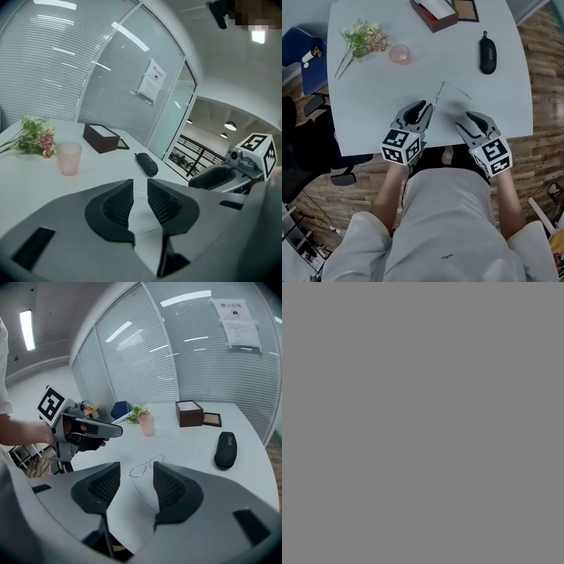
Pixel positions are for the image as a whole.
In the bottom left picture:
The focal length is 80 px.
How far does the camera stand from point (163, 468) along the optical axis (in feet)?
0.266

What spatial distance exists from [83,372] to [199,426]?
2.667 meters

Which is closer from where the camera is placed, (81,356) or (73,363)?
(81,356)

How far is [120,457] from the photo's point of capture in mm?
348

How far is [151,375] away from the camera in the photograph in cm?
88.6

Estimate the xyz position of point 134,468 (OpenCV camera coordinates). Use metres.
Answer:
(-0.022, 0.166, 0.283)

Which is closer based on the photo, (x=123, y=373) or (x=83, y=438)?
(x=83, y=438)

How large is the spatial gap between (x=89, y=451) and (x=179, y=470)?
1.634 ft

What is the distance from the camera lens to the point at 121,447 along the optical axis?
40.9cm

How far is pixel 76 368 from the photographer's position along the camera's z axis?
6.310ft

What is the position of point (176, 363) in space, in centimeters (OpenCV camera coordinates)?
(35.3, -57.2, 68.3)

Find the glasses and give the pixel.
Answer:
(144, 466)

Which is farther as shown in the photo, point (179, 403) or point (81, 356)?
point (81, 356)

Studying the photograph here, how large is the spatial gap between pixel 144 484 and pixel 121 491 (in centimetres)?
7.4

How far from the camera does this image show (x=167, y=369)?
29.85 inches

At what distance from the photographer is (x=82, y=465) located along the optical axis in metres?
0.326

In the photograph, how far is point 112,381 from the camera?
4.250 feet

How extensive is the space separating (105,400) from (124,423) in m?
1.351
